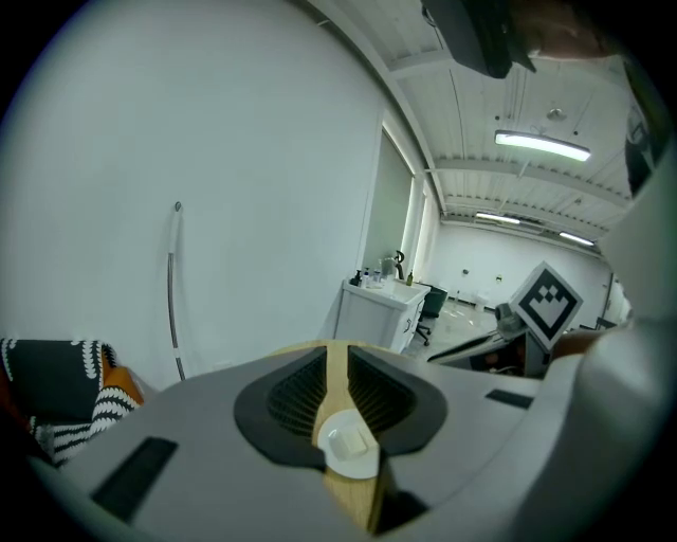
In camera coordinates, point (x=316, y=333) has a depth of 1022 mm.
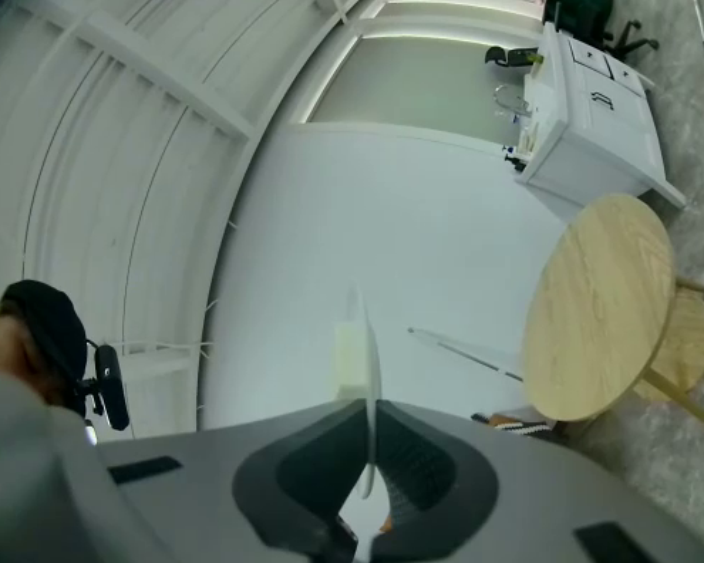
In camera coordinates, point (x=263, y=111) has a depth of 1318 mm.
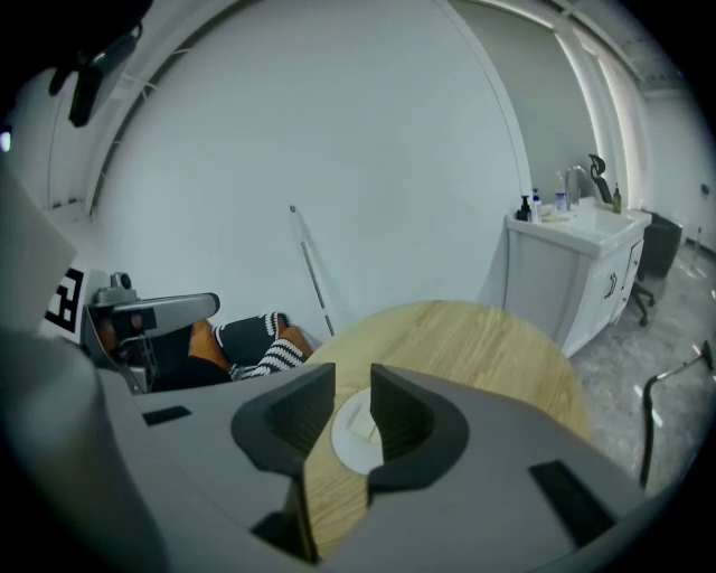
In camera coordinates, point (x=299, y=299) has a depth of 866 mm.
